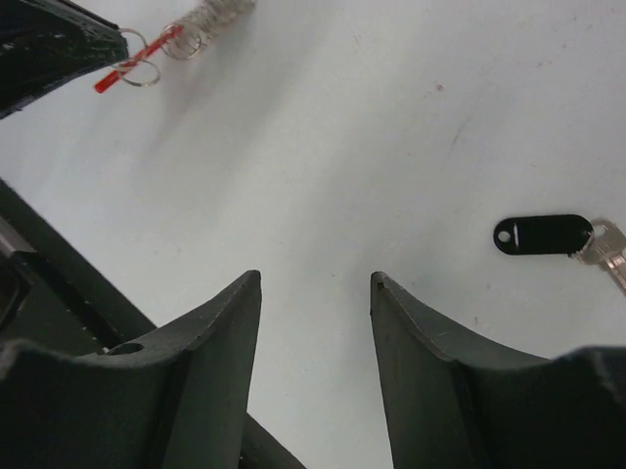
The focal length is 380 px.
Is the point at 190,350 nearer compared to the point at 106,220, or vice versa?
the point at 190,350

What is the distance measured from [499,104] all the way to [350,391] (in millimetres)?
197

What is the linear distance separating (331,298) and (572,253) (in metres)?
0.138

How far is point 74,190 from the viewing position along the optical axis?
1.105 ft

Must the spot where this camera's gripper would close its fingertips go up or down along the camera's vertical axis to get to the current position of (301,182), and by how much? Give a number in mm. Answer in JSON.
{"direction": "up", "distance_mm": 55}

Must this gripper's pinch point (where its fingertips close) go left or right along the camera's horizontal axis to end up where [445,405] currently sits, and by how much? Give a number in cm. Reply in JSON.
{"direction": "right", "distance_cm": 2.2}

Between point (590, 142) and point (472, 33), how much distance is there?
98mm

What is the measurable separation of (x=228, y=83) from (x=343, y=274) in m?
0.175

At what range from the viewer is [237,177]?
28.3cm

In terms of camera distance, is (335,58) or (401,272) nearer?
(401,272)

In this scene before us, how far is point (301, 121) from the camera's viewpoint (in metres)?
0.271

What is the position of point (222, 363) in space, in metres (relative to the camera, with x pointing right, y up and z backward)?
(-0.022, -0.030, -0.090)

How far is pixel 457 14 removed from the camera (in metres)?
0.245

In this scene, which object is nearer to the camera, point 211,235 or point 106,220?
point 211,235

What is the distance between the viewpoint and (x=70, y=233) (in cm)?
33.2

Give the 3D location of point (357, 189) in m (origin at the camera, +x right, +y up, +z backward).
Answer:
(0.026, 0.032, -0.251)

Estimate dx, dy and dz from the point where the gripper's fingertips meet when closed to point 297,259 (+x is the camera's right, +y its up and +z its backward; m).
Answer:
(-0.012, 0.002, -0.109)

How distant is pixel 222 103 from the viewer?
29.6 cm

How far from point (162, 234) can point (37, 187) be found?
158 millimetres

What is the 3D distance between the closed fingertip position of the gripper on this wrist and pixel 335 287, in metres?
0.099

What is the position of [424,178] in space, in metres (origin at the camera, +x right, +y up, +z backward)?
(0.067, 0.037, -0.238)

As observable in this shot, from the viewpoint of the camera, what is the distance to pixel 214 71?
30.3cm

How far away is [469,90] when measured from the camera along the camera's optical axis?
23.6 centimetres

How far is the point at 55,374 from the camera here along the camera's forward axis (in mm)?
39

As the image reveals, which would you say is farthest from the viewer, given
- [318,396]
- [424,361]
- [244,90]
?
[244,90]

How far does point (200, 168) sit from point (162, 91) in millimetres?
83

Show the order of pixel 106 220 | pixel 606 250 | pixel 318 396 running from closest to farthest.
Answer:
pixel 606 250 → pixel 318 396 → pixel 106 220
